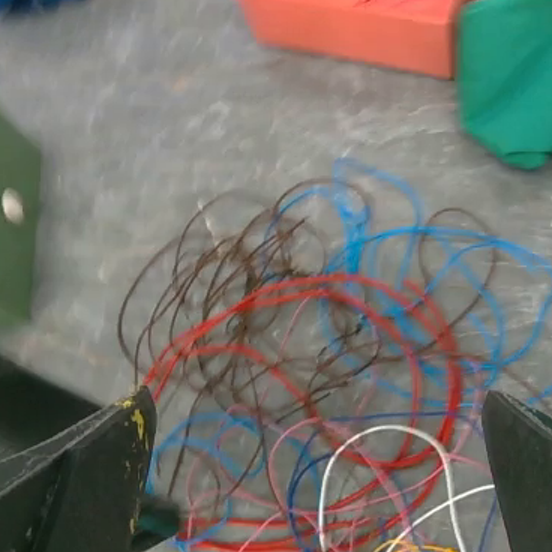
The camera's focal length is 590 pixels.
1. Estimate how far from the lens the orange box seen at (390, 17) is.
roughly 433 millimeters
2. Left or right of the gripper: the orange box?
right
